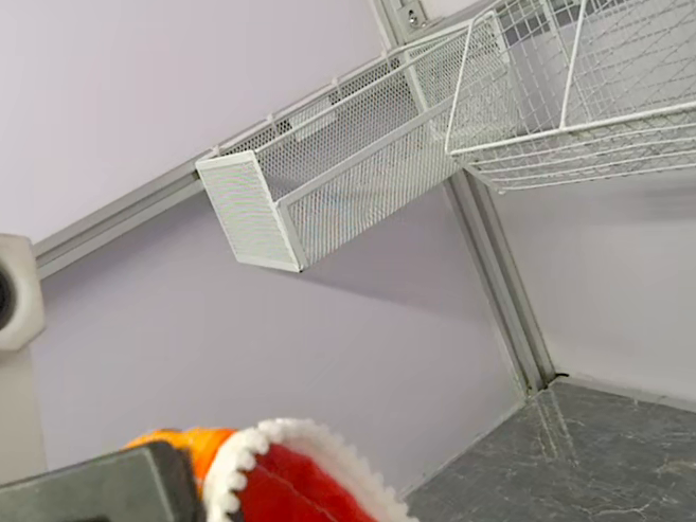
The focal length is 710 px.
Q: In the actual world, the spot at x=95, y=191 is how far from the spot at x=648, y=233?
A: 51.0cm
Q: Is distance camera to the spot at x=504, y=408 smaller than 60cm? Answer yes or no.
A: no
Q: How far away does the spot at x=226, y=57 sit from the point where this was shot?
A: 71.7cm
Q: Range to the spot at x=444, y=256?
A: 85.6cm
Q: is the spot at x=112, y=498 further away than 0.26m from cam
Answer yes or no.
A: no
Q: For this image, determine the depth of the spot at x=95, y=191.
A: 65.0cm
